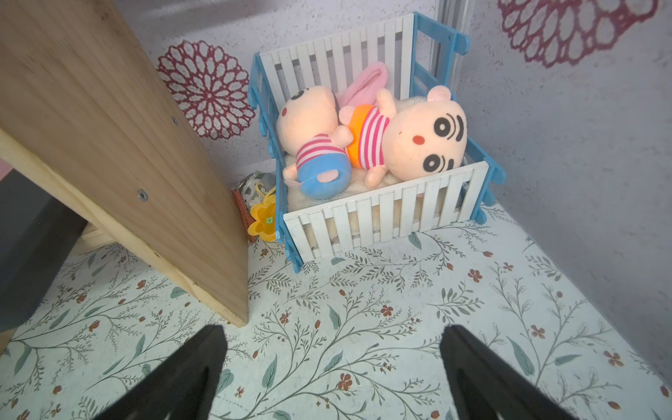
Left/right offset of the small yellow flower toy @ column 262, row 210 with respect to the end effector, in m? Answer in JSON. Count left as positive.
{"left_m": 0.117}
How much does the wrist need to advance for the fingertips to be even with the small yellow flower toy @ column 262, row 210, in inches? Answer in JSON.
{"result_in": 10.8}
